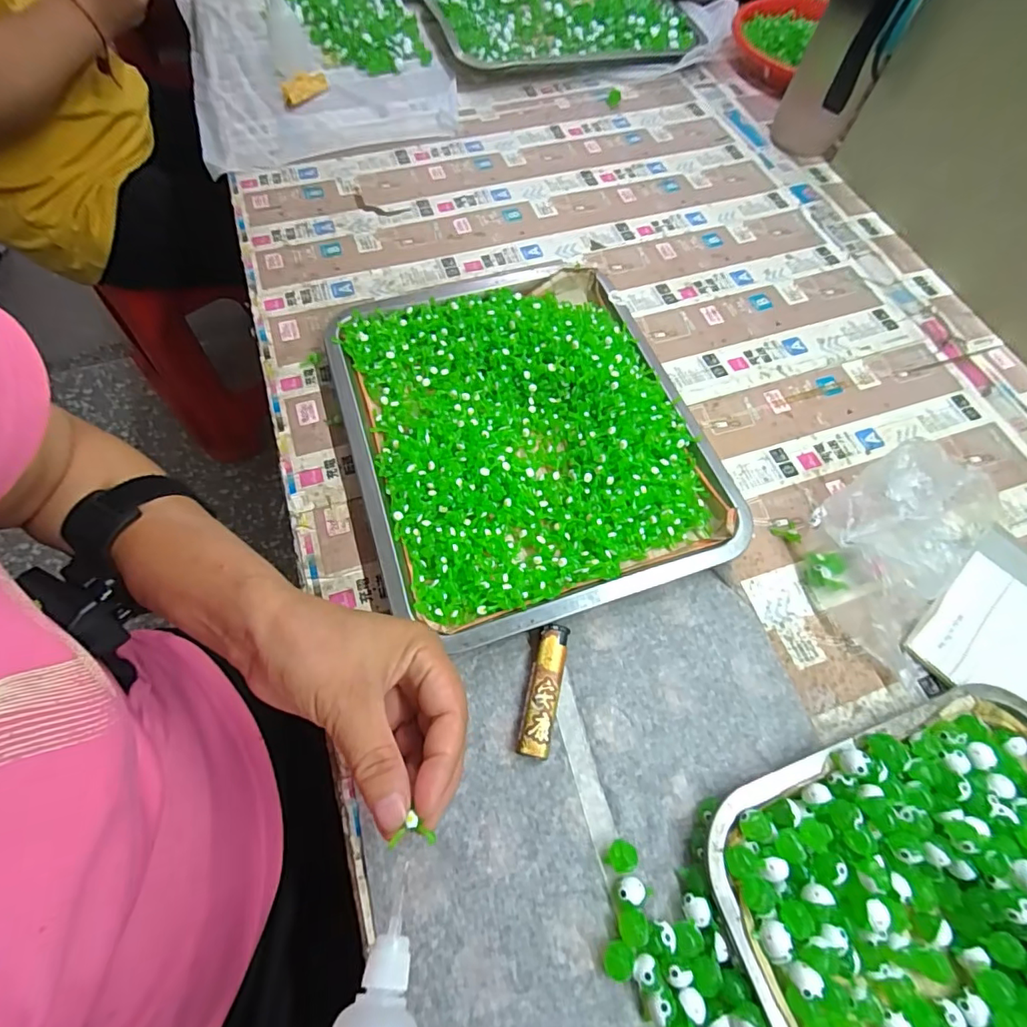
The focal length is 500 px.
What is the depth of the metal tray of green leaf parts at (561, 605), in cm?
39.5
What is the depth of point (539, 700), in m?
0.311
